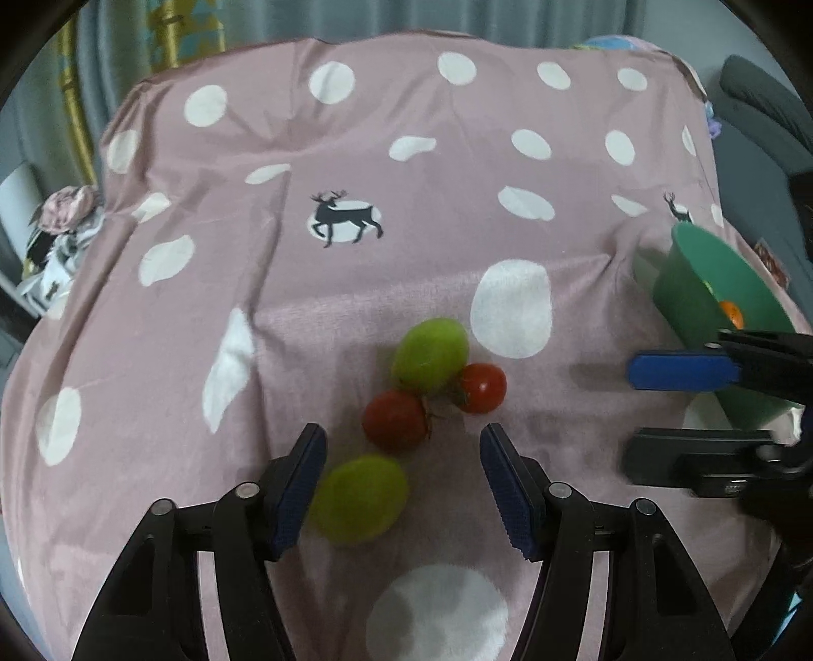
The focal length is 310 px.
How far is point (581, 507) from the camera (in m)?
0.07
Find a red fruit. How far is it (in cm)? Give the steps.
Location: (394, 421)
Endpoints: (364, 431), (425, 411)
Apparent size = sqrt((425 - 364)^2 + (431 - 411)^2) = 64 px
Physical size: about 3.0 cm
Depth = focal length * physical size / apparent size = 310 * 3.0 / 64 = 14.5 cm
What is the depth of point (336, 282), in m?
0.20
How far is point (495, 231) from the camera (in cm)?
26.5
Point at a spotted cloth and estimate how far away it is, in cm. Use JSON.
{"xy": [512, 177], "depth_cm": 33.7}
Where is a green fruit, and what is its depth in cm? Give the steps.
Location: (433, 352)
Endpoints: (397, 385), (462, 325)
Apparent size = sqrt((462 - 397)^2 + (385 - 325)^2) = 88 px
Physical size: about 4.8 cm
Depth = focal length * physical size / apparent size = 310 * 4.8 / 88 = 16.9 cm
